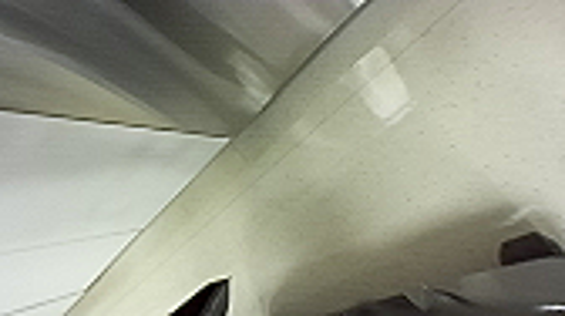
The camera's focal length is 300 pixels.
Does point x=465, y=115 fall at a range of less than 18 inches from the camera?
No.
Depth check: is point x=462, y=82 in front of point x=358, y=196 from the camera's point of view?
Yes.
Check if point x=455, y=75 is closer to camera than point x=237, y=220.
Yes.
Point x=401, y=152 closer than 11 inches to the lens?
No.
distance from camera to point x=341, y=273?
About 28.3 inches from the camera.
For the log: distance between point x=358, y=196 and point x=455, y=75?
I get 12.7 inches.
